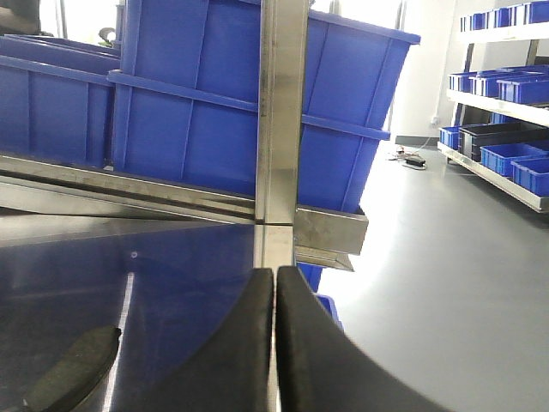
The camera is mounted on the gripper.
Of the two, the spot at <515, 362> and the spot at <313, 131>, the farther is the spot at <515, 362>.
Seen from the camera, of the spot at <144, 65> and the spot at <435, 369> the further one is the spot at <435, 369>.
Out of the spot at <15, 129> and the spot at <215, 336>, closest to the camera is the spot at <215, 336>.
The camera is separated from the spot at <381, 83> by 68 cm.
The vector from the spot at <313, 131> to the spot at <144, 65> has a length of 29 cm.
